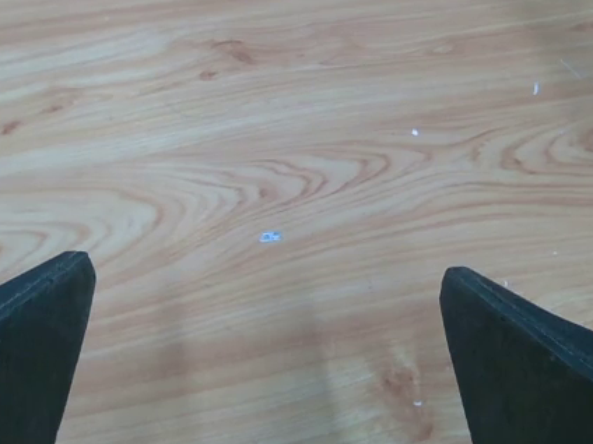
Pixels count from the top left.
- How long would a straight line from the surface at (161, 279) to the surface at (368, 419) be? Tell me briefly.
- About 94 mm apart.
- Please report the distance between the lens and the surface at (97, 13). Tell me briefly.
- Close to 313 mm.
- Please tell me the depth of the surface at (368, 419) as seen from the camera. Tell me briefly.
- Approximately 212 mm.
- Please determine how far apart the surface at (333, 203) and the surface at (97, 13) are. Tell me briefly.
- My estimate is 170 mm.
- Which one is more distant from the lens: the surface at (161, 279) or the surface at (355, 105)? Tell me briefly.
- Probably the surface at (355, 105).
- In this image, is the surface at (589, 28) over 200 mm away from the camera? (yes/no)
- yes
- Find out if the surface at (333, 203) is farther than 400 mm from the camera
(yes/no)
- no
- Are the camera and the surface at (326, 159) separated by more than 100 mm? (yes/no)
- yes
